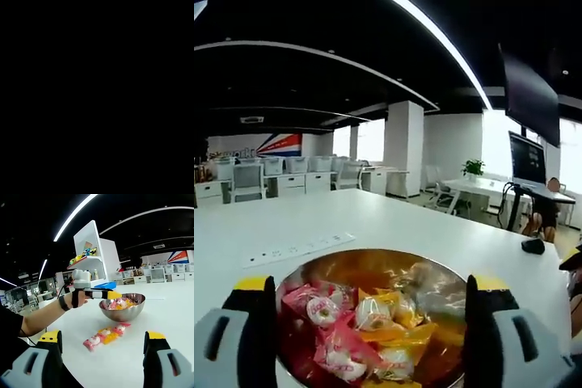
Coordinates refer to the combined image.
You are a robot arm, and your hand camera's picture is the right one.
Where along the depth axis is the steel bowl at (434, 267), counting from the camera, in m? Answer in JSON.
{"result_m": 0.196}
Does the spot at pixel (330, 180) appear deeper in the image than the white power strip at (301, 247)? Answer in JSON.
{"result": true}
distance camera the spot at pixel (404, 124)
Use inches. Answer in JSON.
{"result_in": 158.7}
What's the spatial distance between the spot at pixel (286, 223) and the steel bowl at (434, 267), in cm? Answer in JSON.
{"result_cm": 48.2}
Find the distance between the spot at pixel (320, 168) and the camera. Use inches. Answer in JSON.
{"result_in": 91.0}
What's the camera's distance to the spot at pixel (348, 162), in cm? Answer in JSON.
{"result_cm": 254.3}
